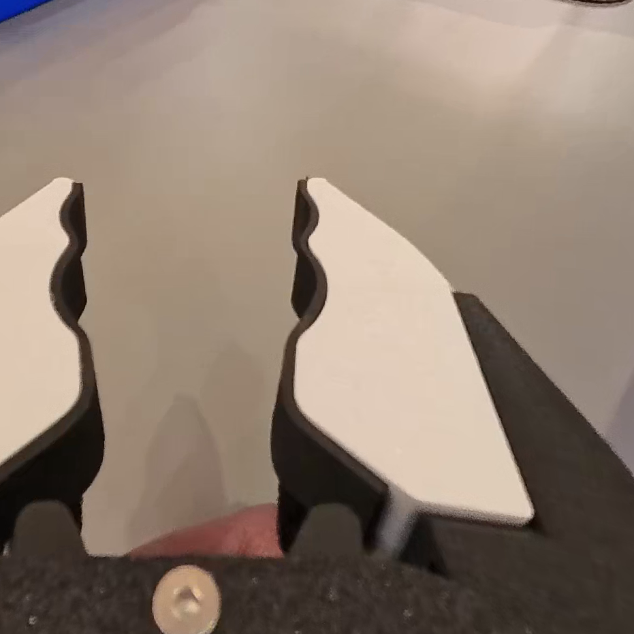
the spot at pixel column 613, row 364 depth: 230 mm.
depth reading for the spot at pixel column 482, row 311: 97 mm.
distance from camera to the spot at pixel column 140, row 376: 201 mm.
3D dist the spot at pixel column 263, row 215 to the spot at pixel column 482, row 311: 175 mm.
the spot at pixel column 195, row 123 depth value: 296 mm.
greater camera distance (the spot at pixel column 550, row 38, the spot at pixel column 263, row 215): The spot at pixel column 550, row 38.
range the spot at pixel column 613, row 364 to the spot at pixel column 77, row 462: 207 mm.
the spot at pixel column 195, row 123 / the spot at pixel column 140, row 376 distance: 164 mm.
